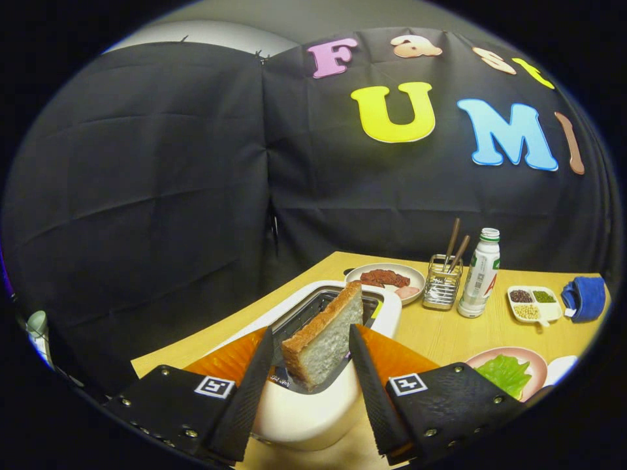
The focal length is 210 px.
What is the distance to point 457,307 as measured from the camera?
0.364 metres

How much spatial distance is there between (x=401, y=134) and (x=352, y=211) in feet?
1.345

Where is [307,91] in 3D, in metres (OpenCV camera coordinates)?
(-0.031, -0.808, 0.821)

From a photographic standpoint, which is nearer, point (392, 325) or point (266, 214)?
point (392, 325)

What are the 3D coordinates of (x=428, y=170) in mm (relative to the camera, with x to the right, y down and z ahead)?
(403, -266, 643)

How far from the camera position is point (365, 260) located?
28.31 inches

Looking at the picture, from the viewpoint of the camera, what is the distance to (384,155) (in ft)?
2.371

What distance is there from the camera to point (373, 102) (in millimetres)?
682

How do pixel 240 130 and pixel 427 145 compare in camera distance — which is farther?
pixel 240 130

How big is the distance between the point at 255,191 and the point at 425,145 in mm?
773

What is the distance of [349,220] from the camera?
865mm

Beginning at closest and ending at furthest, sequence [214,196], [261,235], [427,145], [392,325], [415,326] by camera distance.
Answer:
[392,325] → [415,326] → [427,145] → [214,196] → [261,235]

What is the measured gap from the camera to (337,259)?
2.495ft

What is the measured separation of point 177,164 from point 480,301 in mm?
999

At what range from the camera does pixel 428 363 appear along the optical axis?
0.251 feet

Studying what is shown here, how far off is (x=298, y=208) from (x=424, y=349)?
0.846 meters

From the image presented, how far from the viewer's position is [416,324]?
0.357m

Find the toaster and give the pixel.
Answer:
[307, 410]

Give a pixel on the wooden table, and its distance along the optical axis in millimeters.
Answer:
(451,333), 301 millimeters
